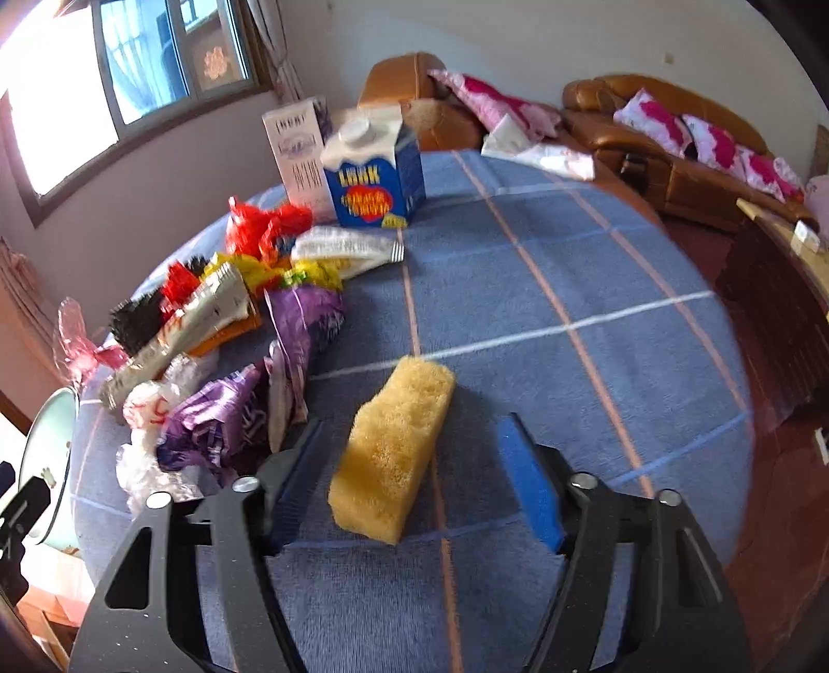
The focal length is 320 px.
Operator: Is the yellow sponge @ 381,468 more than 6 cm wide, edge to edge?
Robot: no
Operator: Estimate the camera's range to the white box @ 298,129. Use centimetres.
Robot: 23.7 cm
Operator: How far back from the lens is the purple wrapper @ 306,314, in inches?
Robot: 6.8 in
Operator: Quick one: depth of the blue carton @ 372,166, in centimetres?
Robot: 24.5 cm
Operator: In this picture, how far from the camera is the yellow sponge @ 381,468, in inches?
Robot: 4.4 in
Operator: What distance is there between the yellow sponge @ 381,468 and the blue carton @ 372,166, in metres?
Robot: 0.238 m
